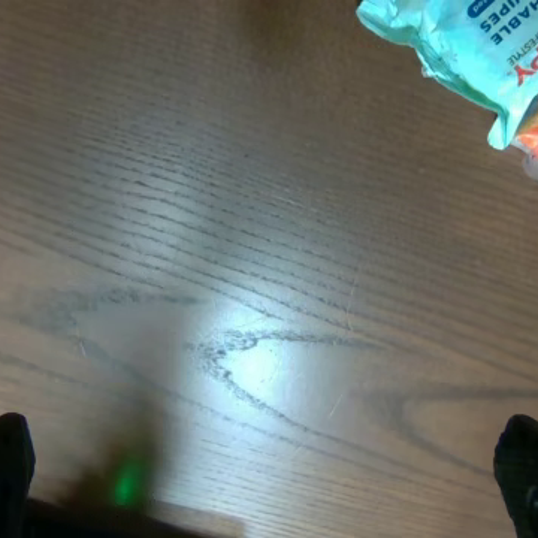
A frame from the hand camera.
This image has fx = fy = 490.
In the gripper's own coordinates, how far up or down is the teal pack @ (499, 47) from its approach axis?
up 2.7 inches

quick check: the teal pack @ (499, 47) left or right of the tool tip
right

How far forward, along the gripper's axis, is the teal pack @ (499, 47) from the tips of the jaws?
about 4.7 inches

